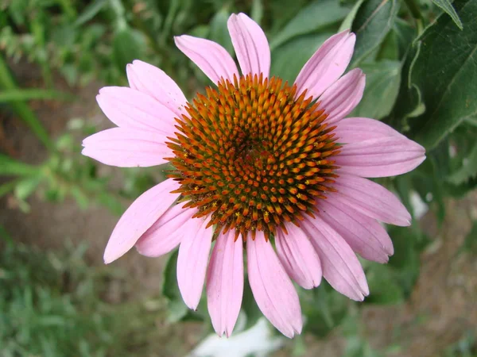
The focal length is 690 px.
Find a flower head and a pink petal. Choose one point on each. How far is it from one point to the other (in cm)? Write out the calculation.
Flower head: at (257, 175), depth ≈ 14.7 cm
Pink petal: at (225, 282), depth ≈ 14.7 cm
Gap across the image ≈ 2.4 cm
Depth gap = 14.7 - 14.7 = 0.0 cm
Distance = √(gap across the image² + depth gap²) = √(2.4² + 0.0²) = 2.4 cm
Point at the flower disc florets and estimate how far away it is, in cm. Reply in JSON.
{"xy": [254, 155], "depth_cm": 15.0}
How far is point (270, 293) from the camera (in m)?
0.145
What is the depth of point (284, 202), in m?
0.148
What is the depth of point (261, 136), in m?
0.150
